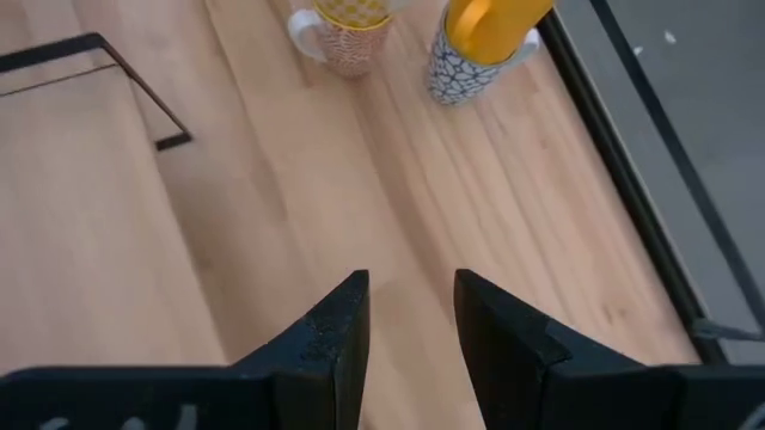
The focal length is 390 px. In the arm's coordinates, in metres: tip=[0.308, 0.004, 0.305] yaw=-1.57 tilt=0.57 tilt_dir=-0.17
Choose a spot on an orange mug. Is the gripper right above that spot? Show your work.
Orange mug: at (485, 35)
Spot straight below the gripper: (358, 296)
Gap right in the picture: about 0.100 m
Gap up in the picture: about 0.222 m
Picture right, in the arm's axes = (cos(yaw), sin(yaw)) = (cos(-1.57), sin(-1.57)) = (0.001, -1.000)
Picture up, in the arm's axes = (-sin(yaw), cos(yaw)) = (1.000, 0.001)
Move = gap right * picture right + gap up * picture up = 0.100 * (0.001, -1.000) + 0.222 * (1.000, 0.001) = (0.222, -0.100) m
Goal = tip + move = (0.308, 0.004) + (0.222, -0.100) = (0.530, -0.096) m
Length of the move = sqrt(0.222^2 + (-0.100)^2) = 0.243 m
Lined up (within 0.02 m)? 0.243 >= 0.02, so no
